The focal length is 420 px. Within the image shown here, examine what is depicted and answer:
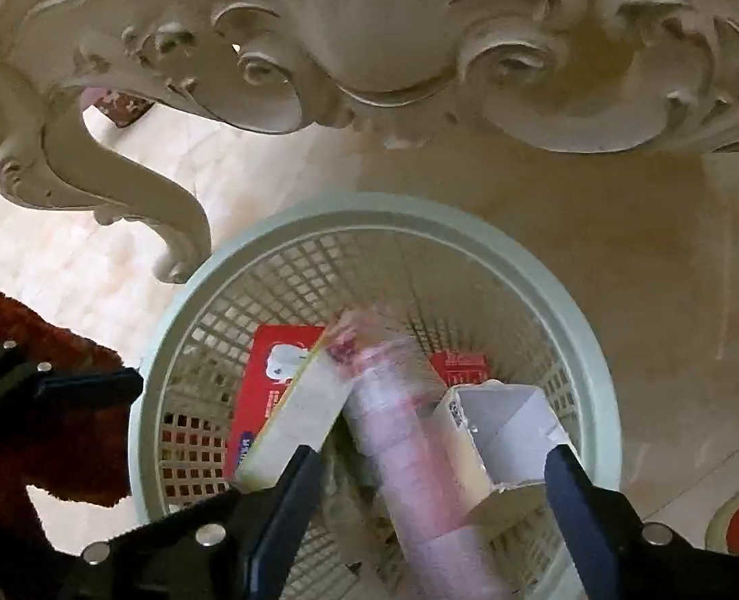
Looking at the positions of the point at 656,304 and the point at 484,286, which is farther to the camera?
the point at 656,304

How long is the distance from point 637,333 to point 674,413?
8.9cm

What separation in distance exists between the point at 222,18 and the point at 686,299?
0.450 metres

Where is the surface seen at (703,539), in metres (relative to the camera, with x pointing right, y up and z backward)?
(0.314, -0.225, -0.252)

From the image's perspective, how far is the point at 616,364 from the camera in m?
0.342

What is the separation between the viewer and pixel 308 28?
0.114m

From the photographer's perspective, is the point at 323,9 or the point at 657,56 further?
the point at 323,9

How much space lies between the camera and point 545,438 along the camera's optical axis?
0.161 metres

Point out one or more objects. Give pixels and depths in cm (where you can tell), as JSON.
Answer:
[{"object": "pink packet", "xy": [421, 483]}, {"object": "carved desk", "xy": [427, 34], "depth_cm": 10.5}]

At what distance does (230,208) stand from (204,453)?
1.350 ft

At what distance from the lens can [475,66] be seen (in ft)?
0.355

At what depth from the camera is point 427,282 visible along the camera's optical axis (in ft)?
0.774

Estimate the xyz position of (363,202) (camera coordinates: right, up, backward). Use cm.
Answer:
(-0.4, 5.0, -20.8)

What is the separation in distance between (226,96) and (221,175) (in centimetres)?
48.6

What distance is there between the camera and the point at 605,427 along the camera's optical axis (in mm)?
137

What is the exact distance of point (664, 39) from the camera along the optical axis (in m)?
0.075

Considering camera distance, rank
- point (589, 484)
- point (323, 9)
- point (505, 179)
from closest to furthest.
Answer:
point (589, 484)
point (323, 9)
point (505, 179)

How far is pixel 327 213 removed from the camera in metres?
0.212
